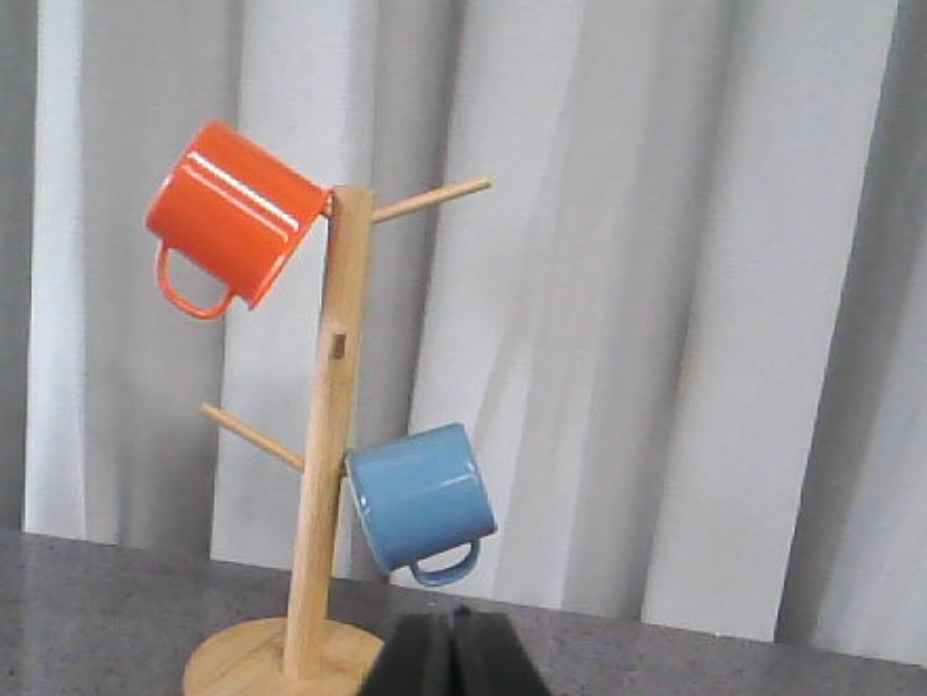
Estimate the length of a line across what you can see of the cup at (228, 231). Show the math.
True size ≈ 6.8 cm
Endpoints: (162, 187), (281, 267)
Size in the image = √((281 - 162)² + (267 - 187)²) = 143 px
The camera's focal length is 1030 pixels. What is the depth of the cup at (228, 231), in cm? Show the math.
Depth = focal length × true size / size in the image = 1030 × 6.8 / 143 = 49.0 cm
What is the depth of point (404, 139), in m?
0.681
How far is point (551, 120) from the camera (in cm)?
63.1
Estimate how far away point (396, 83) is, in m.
0.661
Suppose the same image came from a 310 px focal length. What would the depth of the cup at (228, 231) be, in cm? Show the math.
Depth = focal length × true size / size in the image = 310 × 6.8 / 143 = 14.7 cm
